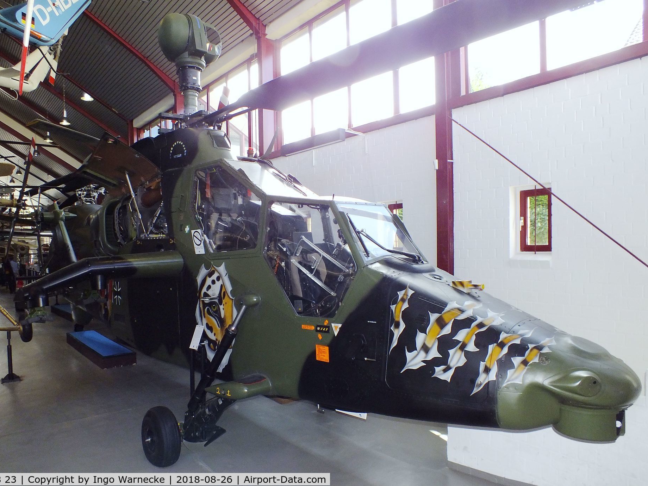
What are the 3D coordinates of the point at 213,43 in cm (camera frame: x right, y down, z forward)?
(-125, -224, 509)

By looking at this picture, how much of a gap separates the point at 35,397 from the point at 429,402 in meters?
5.08

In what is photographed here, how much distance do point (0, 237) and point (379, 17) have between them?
12690 millimetres

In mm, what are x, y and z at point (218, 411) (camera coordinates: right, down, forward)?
(-823, 1313, 3519)

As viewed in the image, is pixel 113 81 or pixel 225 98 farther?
pixel 113 81

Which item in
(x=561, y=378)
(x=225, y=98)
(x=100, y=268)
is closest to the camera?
(x=561, y=378)

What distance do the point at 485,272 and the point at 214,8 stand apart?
907cm

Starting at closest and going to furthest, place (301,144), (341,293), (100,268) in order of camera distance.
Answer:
1. (341,293)
2. (100,268)
3. (301,144)

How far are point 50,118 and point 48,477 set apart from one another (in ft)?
67.9

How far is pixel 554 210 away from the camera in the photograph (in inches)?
211

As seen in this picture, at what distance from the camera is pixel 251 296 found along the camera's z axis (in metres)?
3.38

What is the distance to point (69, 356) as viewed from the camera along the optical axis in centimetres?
754

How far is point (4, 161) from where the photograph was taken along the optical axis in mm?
26766

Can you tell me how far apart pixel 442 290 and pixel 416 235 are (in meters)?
4.25

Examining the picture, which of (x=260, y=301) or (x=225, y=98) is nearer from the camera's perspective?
(x=260, y=301)

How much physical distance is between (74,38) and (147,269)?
13.5 m

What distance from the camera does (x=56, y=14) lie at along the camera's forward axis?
5.02 m

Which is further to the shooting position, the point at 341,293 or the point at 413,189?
the point at 413,189

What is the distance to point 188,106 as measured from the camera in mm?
5159

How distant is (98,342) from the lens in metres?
7.63

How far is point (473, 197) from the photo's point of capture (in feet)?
20.4

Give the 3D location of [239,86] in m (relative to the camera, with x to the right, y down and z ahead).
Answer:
(-2.31, -4.26, 12.33)

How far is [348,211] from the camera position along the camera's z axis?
331 centimetres
